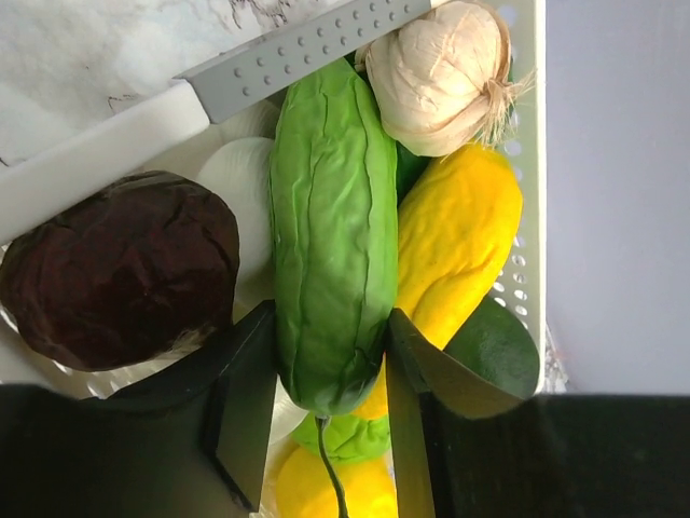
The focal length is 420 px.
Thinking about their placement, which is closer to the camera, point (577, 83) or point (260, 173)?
point (260, 173)

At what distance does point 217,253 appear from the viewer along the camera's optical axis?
99mm

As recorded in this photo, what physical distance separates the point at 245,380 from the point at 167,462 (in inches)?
1.53

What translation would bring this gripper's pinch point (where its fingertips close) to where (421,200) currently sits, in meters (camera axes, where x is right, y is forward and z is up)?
(0.032, 0.002, 0.042)

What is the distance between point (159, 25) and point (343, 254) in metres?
0.114

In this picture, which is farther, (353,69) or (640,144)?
(640,144)

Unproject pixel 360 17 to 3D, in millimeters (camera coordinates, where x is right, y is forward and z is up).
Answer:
(3, 112, 66)

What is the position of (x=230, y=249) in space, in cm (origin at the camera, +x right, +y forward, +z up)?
(-2.9, 10.3, 0.3)

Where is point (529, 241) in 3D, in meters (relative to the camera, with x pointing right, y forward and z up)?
(0.106, 0.246, 0.013)

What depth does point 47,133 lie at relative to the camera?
0.469 ft

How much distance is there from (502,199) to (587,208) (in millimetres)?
206

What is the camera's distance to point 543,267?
9.96 inches

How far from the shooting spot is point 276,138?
0.134 metres

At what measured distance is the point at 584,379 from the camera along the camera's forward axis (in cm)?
63.7

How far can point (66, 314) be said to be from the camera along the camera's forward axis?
8.3 cm

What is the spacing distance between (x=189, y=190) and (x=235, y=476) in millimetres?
63

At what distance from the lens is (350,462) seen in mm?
224

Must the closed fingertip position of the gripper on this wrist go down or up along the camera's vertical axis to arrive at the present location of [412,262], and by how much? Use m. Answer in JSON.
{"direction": "up", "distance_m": 0.019}

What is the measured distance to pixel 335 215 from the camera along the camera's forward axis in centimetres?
12.6

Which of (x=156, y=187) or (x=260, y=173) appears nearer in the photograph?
(x=156, y=187)

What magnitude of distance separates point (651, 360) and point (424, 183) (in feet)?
1.451

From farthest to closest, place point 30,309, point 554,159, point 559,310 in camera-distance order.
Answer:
point 559,310 > point 554,159 > point 30,309

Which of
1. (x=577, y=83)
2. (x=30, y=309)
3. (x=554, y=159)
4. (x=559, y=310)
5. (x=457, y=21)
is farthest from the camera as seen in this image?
(x=559, y=310)

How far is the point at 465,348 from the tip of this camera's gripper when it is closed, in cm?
14.6

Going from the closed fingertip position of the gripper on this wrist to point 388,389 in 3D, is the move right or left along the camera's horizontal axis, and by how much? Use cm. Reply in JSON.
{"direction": "right", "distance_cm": 1.8}

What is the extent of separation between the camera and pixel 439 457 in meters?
0.058

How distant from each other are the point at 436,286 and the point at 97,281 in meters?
0.106
